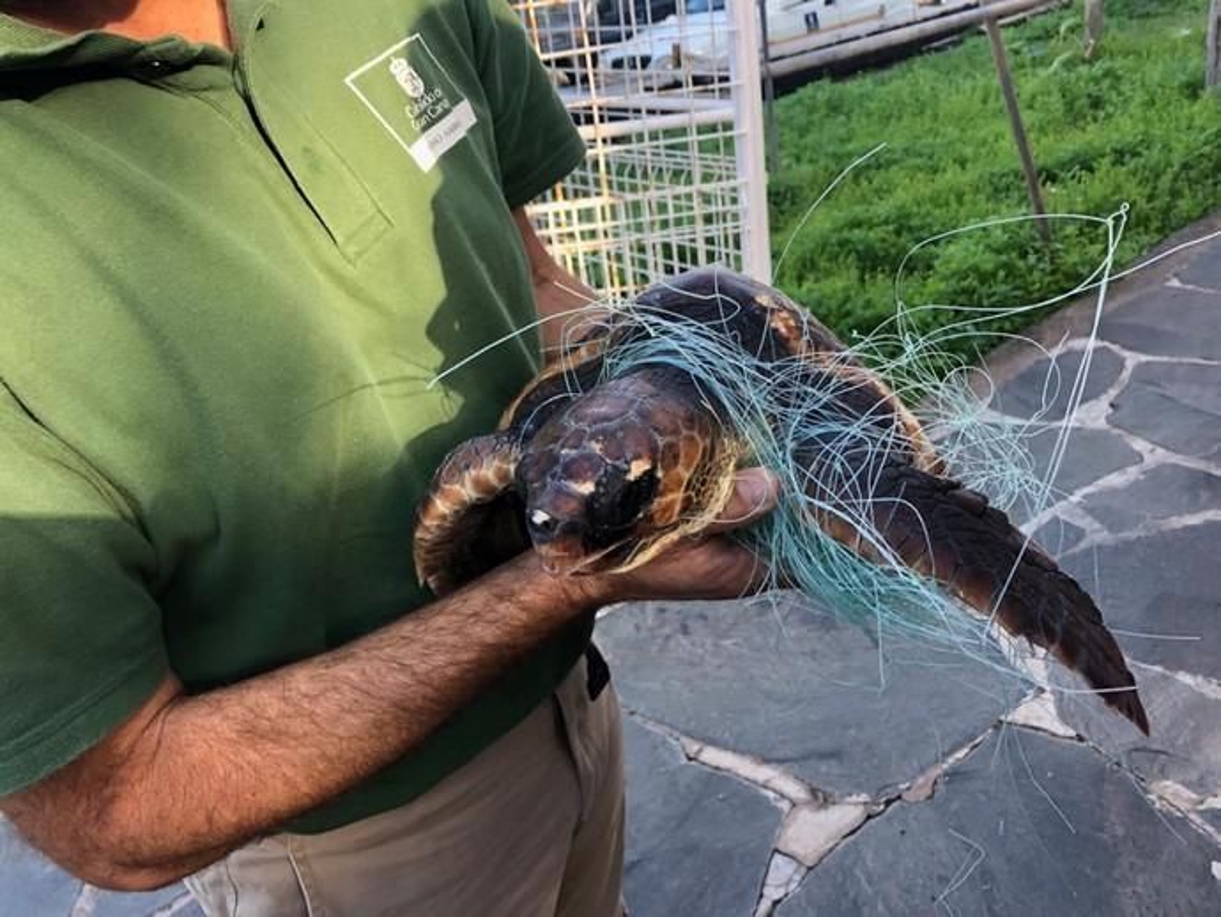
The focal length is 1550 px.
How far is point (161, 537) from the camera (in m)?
1.399
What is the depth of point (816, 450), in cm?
171.2
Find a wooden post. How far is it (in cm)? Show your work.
Position in the image: (1018, 126)
Opposite edges: (993, 18), (1048, 243)
Size in pixels = √((1048 - 993)² + (243 - 18)²) = 232 px
Physical size ≈ 65.0 cm
Distance from the camera = focal length × physical size / size in pixels = 1550 × 65.0 / 232 = 434.3 cm
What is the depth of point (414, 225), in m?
1.601
